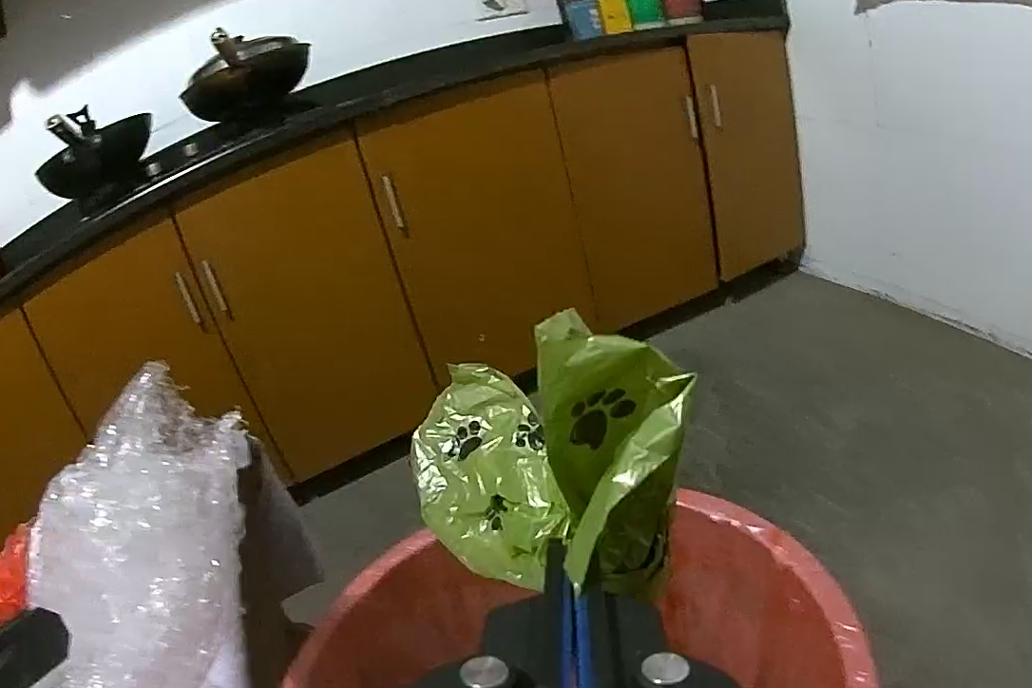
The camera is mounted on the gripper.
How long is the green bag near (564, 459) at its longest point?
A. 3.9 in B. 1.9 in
B
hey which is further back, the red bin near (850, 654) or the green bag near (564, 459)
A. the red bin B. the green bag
A
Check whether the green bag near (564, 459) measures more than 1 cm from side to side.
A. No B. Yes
B
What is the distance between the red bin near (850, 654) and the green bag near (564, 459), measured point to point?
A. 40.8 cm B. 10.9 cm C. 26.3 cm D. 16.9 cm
D
